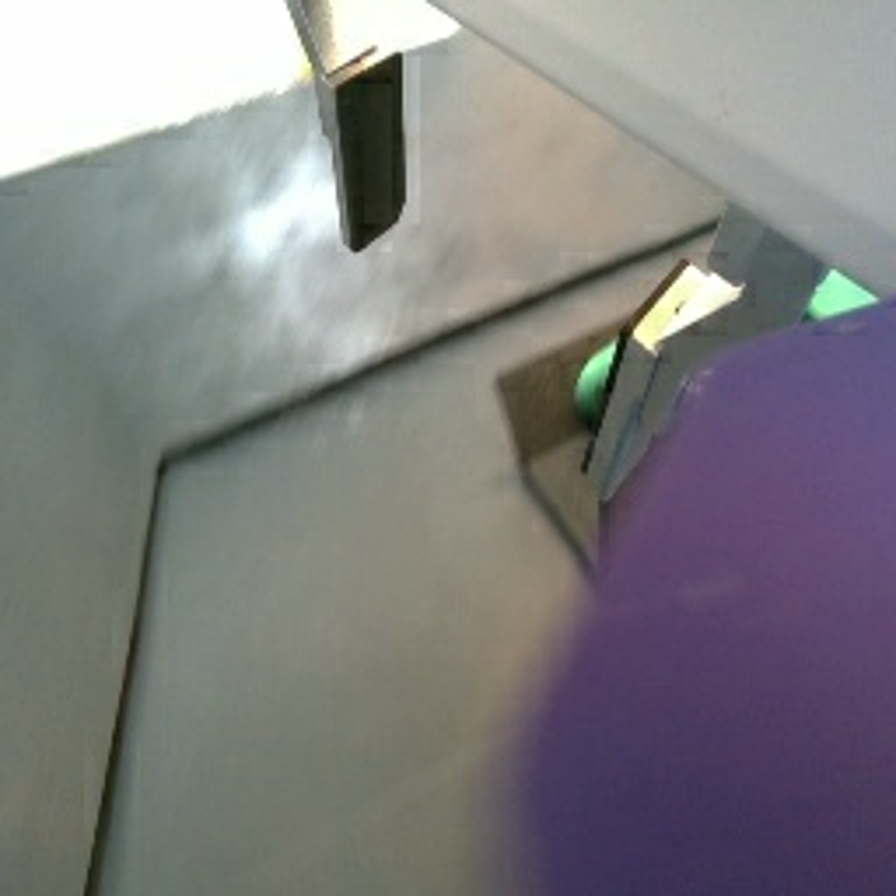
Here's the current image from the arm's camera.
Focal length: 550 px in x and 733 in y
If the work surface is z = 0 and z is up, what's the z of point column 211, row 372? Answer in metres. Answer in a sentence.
It's 0.031 m up.
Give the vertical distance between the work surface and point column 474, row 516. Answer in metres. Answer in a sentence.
Its height is 0.000 m.
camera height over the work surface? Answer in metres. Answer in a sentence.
The camera is at 0.175 m.
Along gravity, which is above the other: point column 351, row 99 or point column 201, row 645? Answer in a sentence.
It's point column 351, row 99.
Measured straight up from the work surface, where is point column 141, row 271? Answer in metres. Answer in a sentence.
It's 0.084 m up.
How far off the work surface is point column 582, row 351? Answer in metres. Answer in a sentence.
It's 0.033 m up.
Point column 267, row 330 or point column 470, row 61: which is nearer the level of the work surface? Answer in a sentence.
Point column 267, row 330 is lower.
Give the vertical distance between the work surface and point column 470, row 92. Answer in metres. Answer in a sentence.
Its height is 0.113 m.
